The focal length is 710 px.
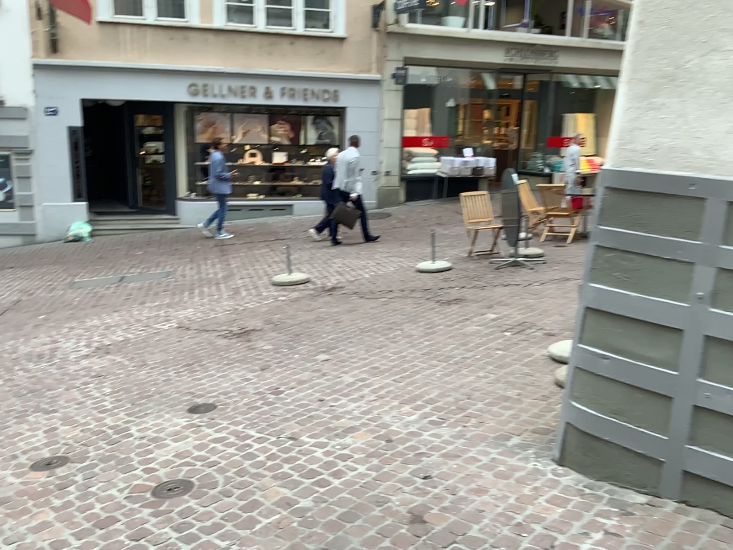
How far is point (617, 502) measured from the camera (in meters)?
3.01

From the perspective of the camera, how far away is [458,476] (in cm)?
342

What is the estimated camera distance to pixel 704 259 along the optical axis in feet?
9.03

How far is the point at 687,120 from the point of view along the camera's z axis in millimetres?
2804

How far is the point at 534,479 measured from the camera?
333 centimetres

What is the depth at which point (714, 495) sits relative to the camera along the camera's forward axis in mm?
2779

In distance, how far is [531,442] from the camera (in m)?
3.79

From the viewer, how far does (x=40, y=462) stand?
3990 millimetres

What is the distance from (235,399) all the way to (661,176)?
311 cm

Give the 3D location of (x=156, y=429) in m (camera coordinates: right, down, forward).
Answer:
(-1.28, 0.94, 4.33)

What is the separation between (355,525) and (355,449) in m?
0.83

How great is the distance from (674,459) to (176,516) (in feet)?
7.07

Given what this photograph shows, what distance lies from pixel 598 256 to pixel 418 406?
69.8 inches

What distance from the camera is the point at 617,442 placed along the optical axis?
3056 millimetres

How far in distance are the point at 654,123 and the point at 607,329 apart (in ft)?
2.95

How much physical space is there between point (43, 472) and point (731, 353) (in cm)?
342

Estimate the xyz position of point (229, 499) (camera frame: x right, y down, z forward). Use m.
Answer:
(-0.64, 1.05, 3.34)

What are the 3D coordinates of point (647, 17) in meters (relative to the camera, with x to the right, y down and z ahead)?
(1.17, -1.07, 2.91)
